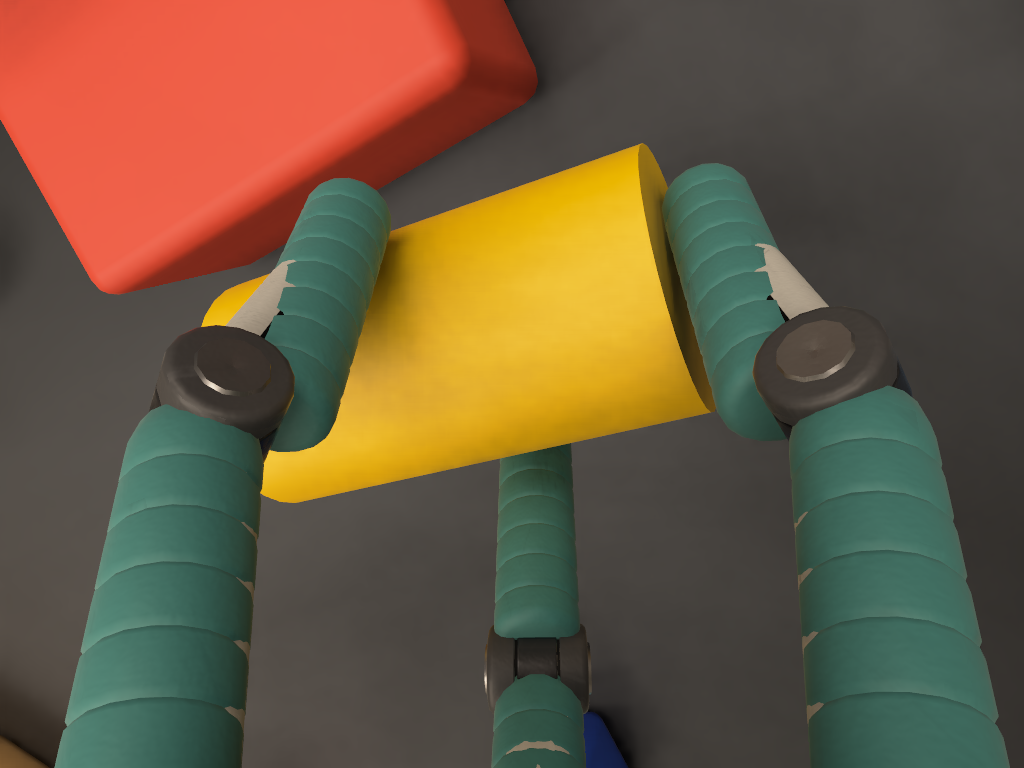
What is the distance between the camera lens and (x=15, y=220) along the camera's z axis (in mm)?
341

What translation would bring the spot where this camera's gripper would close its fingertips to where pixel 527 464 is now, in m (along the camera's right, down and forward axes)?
(0.000, 0.024, 0.014)

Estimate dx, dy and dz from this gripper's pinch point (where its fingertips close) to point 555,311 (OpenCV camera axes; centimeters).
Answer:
(0.3, -0.1, -1.8)

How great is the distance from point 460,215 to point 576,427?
0.038 m

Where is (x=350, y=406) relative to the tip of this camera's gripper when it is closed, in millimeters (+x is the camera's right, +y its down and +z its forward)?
(-29, 13, -4)

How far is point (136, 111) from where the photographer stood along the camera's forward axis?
218mm

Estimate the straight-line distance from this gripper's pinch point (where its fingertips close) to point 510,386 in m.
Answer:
0.016

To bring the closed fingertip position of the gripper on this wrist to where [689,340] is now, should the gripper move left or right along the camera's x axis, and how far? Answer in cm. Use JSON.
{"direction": "right", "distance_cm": 2.4}

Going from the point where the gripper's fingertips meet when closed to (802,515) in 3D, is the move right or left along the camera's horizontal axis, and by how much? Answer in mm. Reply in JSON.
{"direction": "right", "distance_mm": 25}

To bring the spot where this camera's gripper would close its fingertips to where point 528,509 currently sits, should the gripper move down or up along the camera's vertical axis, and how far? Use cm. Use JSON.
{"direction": "down", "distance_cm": 3.1}

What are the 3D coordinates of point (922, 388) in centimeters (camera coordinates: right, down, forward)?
(13.3, 0.1, 25.4)

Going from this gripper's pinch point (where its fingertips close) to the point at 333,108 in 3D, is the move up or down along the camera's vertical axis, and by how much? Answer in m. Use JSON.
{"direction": "up", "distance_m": 0.061}

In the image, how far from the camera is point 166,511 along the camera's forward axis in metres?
0.072

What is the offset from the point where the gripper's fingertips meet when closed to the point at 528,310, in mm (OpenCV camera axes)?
(0, -2, -17)

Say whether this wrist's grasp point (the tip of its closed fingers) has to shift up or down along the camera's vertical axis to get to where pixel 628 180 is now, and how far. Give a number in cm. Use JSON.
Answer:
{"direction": "up", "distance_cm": 2.0}

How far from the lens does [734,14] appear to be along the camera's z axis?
9.45 inches

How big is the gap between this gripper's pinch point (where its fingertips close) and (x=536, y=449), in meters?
0.020

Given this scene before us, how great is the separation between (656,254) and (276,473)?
7.5 cm

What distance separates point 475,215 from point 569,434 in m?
0.038

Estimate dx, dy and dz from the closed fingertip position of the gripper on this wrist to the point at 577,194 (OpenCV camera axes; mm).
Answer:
(7, -19, -15)
